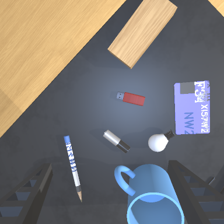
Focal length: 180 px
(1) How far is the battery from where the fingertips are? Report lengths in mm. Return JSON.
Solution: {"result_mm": 215}
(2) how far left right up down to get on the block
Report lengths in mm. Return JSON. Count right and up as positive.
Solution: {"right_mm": 50, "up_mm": 67}
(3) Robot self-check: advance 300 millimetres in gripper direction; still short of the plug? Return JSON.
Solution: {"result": false}
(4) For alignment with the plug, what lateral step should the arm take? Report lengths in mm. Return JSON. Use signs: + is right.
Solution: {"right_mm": 40}
